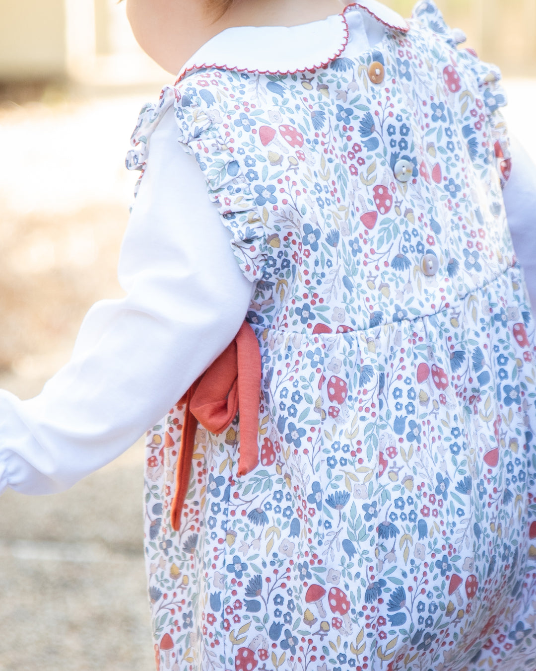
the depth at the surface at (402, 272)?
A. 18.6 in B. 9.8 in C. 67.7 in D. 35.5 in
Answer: D
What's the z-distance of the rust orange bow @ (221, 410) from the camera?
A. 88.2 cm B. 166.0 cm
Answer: A
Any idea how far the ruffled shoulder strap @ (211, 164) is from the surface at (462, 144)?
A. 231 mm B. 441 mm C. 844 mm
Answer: A
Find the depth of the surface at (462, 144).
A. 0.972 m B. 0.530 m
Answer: A
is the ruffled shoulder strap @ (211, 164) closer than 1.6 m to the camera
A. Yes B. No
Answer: A
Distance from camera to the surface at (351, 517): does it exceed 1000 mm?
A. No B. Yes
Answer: A
